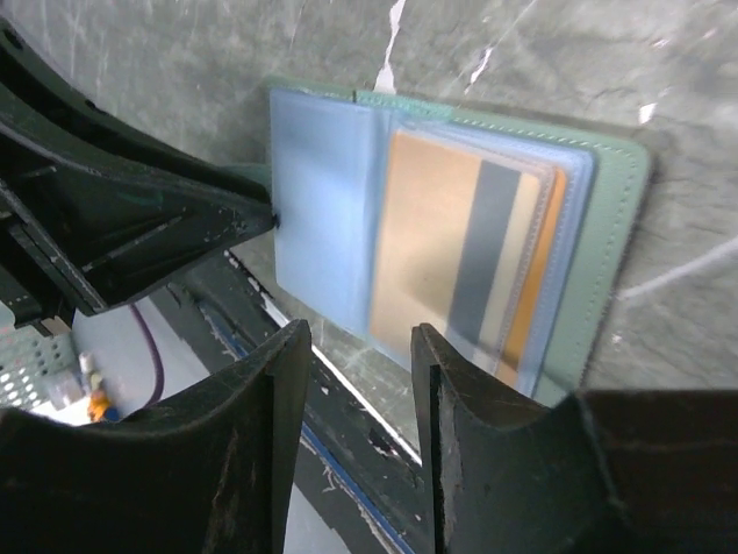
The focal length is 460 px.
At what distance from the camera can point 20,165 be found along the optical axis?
15.5 centimetres

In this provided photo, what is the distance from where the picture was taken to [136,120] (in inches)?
12.61

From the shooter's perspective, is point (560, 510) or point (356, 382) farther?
point (356, 382)

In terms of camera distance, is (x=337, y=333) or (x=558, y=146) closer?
(x=558, y=146)

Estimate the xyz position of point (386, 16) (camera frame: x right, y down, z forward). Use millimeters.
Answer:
(6, -87, 152)

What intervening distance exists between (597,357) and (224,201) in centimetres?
15.5

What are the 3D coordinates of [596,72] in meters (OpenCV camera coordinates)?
(0.058, -0.052, 0.113)

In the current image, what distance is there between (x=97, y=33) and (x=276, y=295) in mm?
241

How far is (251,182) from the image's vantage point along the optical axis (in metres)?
0.220

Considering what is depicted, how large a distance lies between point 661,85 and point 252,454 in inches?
4.72

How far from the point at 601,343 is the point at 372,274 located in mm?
87

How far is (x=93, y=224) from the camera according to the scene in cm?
17.9

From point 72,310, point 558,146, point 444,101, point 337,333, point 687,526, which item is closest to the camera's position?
point 687,526

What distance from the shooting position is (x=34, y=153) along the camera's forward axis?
0.154 m

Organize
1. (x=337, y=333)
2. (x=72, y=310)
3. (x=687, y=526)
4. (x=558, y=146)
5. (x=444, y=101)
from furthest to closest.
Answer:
(x=337, y=333)
(x=72, y=310)
(x=444, y=101)
(x=558, y=146)
(x=687, y=526)

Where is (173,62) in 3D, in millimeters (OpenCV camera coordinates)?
(-111, -122, 260)

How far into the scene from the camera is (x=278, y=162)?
207 millimetres

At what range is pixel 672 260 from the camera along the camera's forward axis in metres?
0.114

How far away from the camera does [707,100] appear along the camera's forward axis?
0.100 m

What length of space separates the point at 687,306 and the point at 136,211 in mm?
191

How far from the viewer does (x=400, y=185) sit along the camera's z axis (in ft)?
0.522

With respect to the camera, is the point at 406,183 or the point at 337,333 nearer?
the point at 406,183

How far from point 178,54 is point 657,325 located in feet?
0.869
